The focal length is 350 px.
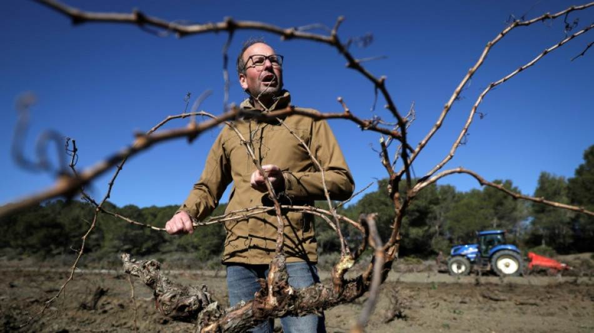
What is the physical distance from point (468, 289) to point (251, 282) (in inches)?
420

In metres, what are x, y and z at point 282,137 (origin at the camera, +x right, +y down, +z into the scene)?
(-0.09, -0.18, 2.11)

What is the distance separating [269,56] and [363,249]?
132cm

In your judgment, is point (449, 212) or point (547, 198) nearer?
point (547, 198)

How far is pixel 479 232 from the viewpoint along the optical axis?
52.1 feet

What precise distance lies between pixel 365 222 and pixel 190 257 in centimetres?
2980

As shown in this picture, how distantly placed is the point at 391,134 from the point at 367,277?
742mm

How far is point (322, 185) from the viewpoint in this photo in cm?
191

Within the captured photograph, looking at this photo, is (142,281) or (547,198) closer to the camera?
(142,281)

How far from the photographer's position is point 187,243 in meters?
32.5

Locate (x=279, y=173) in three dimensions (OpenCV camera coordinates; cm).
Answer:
(-9, 3, 174)

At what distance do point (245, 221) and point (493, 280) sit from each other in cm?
1435

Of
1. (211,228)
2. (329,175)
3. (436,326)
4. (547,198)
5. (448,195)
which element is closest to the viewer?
(329,175)

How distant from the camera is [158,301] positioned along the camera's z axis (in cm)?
183

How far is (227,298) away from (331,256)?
14570mm

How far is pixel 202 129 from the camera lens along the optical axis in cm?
66

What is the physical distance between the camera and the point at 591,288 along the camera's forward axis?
10.8 m

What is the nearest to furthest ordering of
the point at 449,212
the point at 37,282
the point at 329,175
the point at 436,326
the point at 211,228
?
1. the point at 329,175
2. the point at 436,326
3. the point at 37,282
4. the point at 211,228
5. the point at 449,212

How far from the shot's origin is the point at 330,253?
25.1 m

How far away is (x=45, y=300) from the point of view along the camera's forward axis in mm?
6797

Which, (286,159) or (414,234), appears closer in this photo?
(286,159)

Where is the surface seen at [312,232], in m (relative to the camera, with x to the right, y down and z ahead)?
(0.09, 0.38, 2.01)

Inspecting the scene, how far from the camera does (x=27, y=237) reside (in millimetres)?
29016
